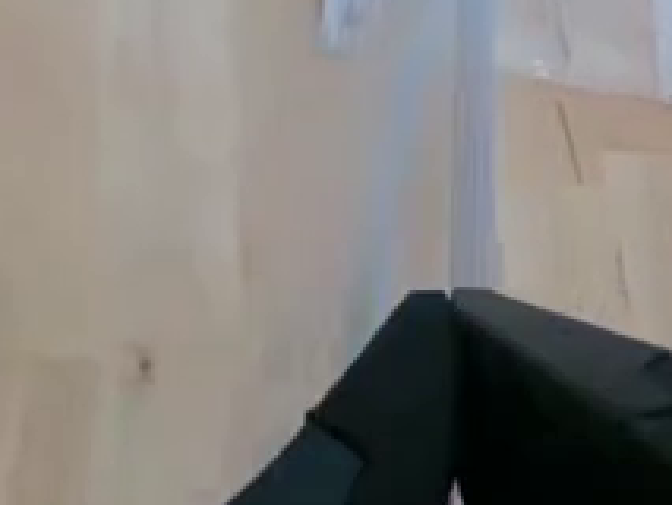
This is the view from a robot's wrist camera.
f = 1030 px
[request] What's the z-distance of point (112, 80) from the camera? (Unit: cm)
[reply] 32.7 cm
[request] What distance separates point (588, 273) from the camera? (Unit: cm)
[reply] 34.4 cm
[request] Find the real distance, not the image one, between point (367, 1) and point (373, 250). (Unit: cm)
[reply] 9.6 cm
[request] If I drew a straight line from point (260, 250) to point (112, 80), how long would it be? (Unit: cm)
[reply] 7.4 cm
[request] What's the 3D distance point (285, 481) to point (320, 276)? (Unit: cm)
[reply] 25.3 cm
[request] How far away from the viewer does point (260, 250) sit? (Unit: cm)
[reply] 31.8 cm
